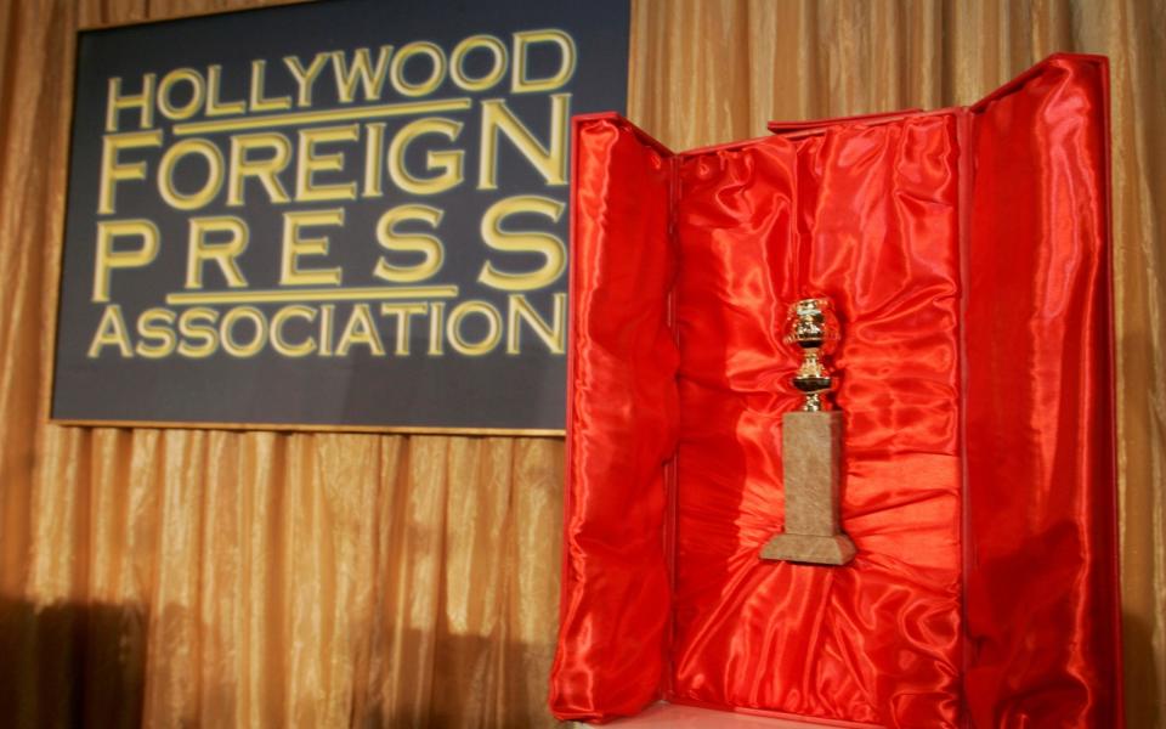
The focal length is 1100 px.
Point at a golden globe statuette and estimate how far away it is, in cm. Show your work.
Pixel: (813, 448)
Edge pixels: (810, 563), (815, 298)
Span in the image = √((815 - 810)² + (563 - 298)²) = 265 px
Real span ≈ 27.0 cm
Distance = focal length · real span / span in the image = 1100 · 27.0 / 265 = 112.1 cm
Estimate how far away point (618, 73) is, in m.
1.507
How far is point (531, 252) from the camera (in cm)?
152.5
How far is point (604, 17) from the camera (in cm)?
151.8
